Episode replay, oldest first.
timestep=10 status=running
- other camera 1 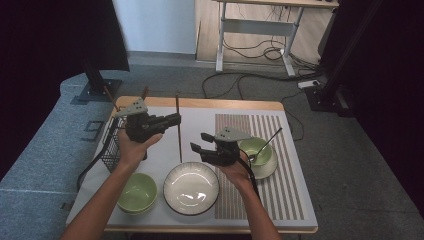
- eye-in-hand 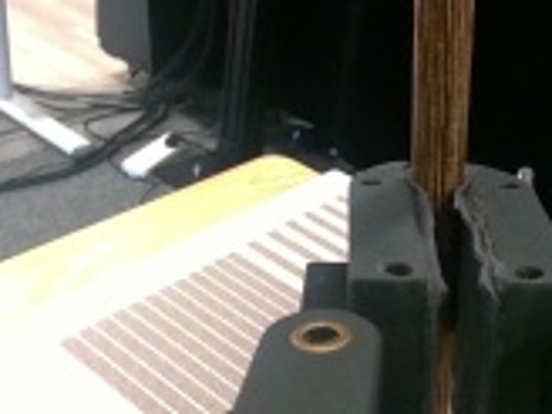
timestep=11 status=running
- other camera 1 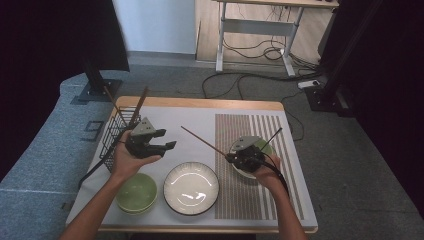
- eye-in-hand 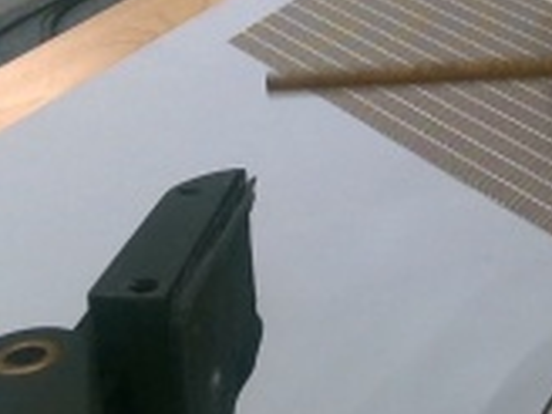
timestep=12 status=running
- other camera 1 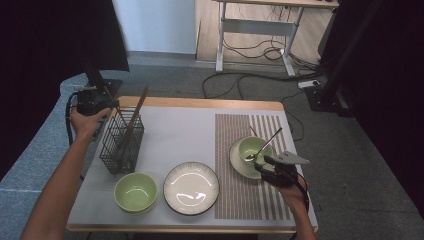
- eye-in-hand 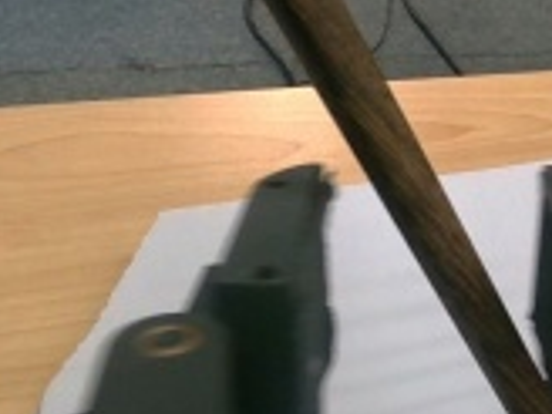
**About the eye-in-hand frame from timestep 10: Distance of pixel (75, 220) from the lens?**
I'd estimate 1.72 metres.

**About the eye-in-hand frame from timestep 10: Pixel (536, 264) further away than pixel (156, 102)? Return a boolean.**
false

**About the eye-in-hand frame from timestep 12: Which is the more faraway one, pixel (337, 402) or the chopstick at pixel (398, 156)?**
It's pixel (337, 402).

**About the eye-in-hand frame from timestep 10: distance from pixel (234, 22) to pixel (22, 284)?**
Around 1.25 metres, point to point.

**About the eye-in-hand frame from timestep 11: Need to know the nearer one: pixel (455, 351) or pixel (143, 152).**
Pixel (455, 351), I think.

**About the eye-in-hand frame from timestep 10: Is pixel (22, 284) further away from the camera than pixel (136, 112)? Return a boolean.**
false

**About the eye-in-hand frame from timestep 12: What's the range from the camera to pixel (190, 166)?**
Close to 0.33 metres.

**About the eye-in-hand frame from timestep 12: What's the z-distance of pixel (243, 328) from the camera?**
The camera is 0.08 metres from pixel (243, 328).

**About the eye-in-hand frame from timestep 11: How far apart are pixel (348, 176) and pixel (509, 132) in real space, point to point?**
0.08 metres

